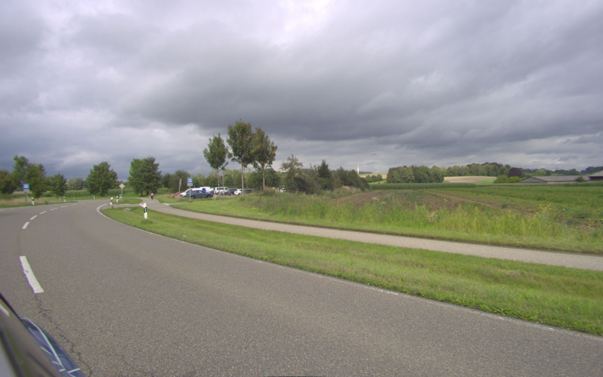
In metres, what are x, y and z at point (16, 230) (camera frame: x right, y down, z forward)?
(-11.98, 1.78, 13.39)

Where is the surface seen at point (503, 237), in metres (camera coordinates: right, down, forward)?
(6.48, 1.53, 9.81)

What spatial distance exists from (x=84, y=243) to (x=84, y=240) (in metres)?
0.65

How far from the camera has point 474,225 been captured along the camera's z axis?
11187mm

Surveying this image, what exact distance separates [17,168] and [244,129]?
4590cm

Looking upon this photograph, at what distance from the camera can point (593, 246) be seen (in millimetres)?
8218

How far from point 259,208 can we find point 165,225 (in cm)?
1016

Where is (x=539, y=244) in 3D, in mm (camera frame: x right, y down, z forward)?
(6812, 1560, 8811)

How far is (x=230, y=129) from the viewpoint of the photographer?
27.8 m

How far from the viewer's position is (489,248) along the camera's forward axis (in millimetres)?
8620

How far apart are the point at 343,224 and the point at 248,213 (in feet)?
31.8

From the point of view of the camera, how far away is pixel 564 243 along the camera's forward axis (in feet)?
28.4

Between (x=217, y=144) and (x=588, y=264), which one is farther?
(x=217, y=144)

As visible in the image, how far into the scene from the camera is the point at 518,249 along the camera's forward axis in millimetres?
8477

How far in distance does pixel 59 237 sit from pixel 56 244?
189cm

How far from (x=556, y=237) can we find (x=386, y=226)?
216 inches

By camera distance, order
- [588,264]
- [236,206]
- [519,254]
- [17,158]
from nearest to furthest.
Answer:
[588,264]
[519,254]
[236,206]
[17,158]

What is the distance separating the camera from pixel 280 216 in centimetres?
1867

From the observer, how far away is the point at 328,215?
16553 millimetres

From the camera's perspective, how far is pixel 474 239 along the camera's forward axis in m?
9.93

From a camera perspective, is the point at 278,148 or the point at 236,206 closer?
the point at 236,206

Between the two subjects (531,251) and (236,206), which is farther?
(236,206)

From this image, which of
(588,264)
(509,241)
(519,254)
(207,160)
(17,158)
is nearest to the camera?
(588,264)
